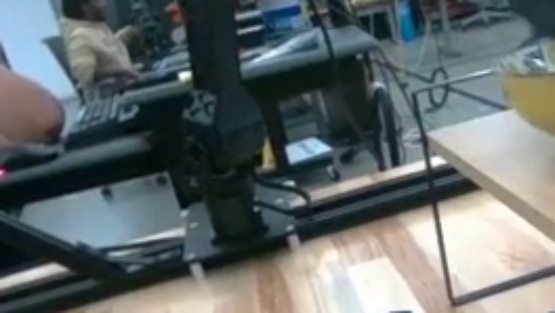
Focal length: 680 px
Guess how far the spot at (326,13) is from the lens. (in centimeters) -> 173 cm
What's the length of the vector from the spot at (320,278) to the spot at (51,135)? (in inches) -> 35 in
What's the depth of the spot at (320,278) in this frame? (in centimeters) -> 68 cm
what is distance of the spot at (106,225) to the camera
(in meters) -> 1.20 m
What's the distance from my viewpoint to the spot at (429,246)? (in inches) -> 27 in
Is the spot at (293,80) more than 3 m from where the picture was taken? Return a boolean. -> False
